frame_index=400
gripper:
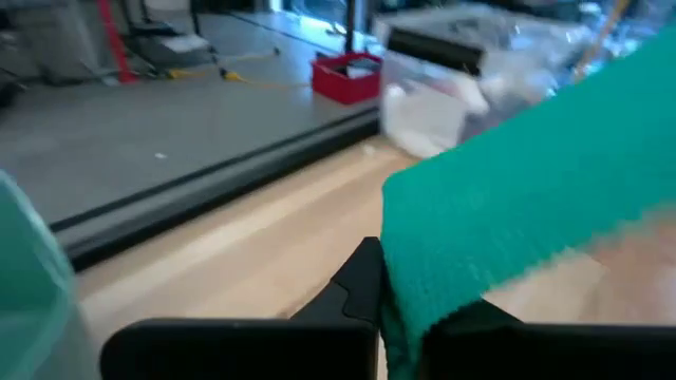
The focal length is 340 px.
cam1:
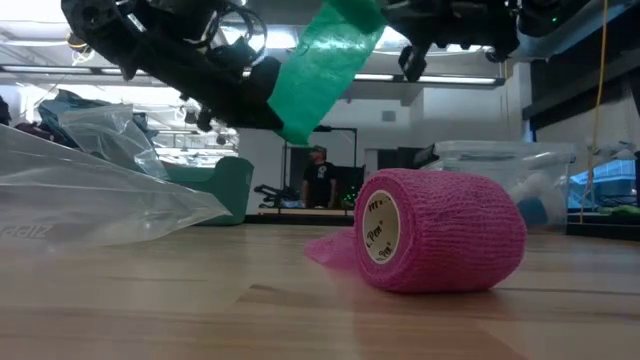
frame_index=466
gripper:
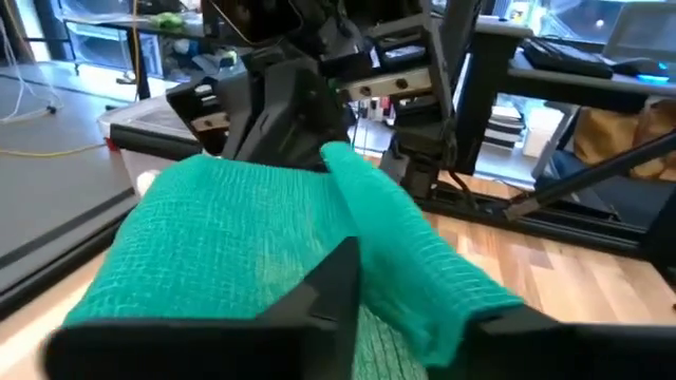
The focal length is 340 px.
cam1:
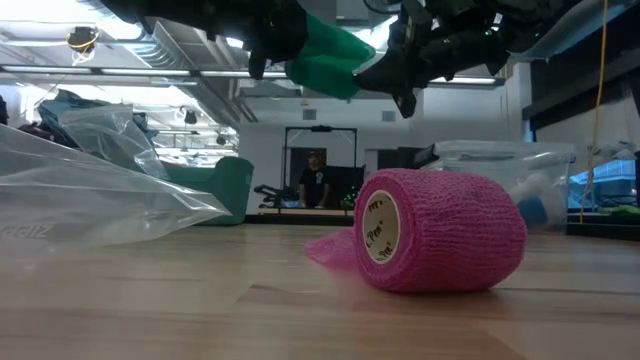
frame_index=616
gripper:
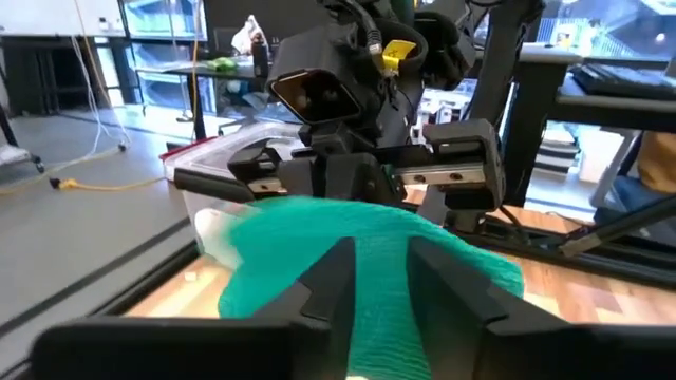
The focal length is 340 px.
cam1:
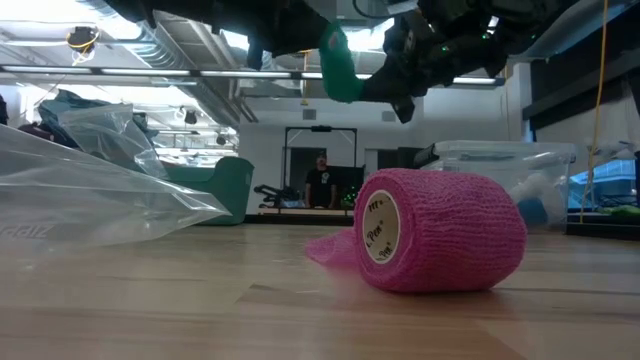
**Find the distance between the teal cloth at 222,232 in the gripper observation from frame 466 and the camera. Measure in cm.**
10.8 centimeters

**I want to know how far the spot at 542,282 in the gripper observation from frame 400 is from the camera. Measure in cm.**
34.5 centimeters

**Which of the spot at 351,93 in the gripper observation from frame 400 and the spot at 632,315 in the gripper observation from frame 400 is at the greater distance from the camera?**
the spot at 351,93 in the gripper observation from frame 400

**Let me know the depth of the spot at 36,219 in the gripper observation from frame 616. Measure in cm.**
227.2 centimeters

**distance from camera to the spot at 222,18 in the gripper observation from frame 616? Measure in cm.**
322.7 centimeters

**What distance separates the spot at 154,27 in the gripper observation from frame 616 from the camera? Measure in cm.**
408.3 centimeters

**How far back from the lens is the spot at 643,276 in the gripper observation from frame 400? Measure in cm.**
36.5 centimeters

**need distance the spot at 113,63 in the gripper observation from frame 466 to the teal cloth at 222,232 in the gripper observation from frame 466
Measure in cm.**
490.8 centimeters

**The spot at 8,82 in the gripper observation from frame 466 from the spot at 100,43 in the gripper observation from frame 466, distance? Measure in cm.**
100.0 centimeters

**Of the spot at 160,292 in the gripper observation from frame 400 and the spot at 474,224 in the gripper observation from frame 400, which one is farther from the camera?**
the spot at 160,292 in the gripper observation from frame 400

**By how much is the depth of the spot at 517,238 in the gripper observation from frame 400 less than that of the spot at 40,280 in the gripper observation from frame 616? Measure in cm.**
167.1 centimeters

